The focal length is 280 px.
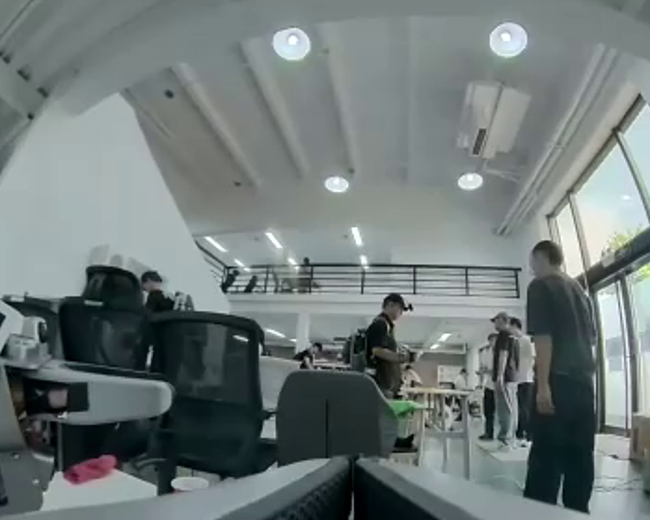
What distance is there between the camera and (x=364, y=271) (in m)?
6.62

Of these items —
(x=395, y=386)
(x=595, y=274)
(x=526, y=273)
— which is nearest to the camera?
(x=395, y=386)

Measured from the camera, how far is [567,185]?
4348 mm

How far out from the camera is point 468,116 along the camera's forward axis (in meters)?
4.44

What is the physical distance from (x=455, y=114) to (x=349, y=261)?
3956mm

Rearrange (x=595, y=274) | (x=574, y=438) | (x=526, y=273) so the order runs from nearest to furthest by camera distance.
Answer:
(x=574, y=438), (x=595, y=274), (x=526, y=273)

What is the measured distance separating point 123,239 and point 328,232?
15.383 feet

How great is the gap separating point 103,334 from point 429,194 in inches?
276.39

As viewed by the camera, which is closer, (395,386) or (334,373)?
(334,373)

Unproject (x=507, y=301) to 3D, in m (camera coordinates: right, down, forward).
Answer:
(4.110, 0.806, 5.521)

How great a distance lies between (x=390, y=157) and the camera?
644.4cm

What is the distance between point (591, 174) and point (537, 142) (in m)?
1.27

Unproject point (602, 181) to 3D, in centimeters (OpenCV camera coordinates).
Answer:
(462.5, -159.0, 352.6)

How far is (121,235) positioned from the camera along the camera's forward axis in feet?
9.56

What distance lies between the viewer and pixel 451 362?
6181mm

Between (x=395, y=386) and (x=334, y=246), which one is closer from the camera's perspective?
(x=395, y=386)

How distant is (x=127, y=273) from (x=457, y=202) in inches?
276.29

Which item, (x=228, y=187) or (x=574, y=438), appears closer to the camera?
(x=574, y=438)

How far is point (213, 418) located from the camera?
3.120 ft

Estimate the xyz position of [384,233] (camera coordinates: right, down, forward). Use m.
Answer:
(1.423, -0.648, 6.731)

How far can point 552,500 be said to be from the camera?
726mm

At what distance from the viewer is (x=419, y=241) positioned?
21.464 feet

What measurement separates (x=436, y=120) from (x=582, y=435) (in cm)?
577.7
